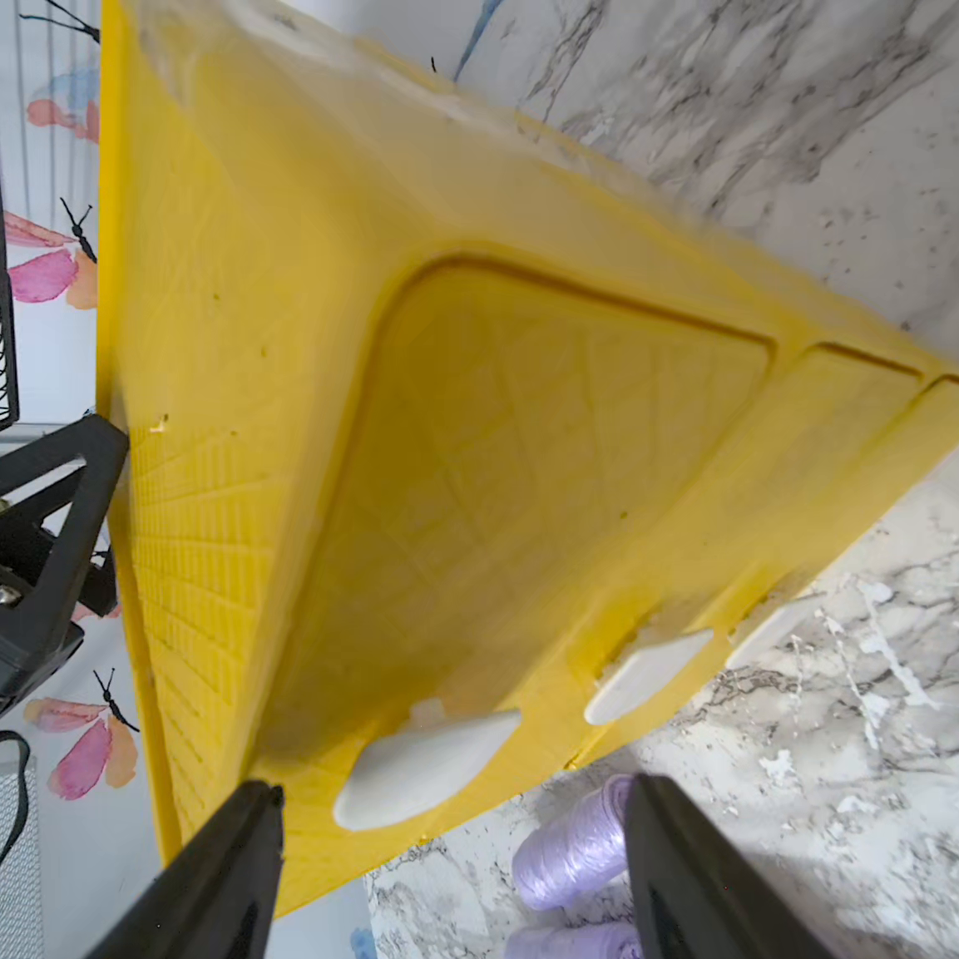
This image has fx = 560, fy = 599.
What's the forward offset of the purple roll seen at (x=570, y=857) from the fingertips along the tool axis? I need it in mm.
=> About 123 millimetres.
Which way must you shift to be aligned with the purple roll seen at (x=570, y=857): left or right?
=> Going by the photo, right.
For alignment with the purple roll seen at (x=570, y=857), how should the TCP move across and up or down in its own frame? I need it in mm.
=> Move the gripper 68 millimetres right and 204 millimetres down.
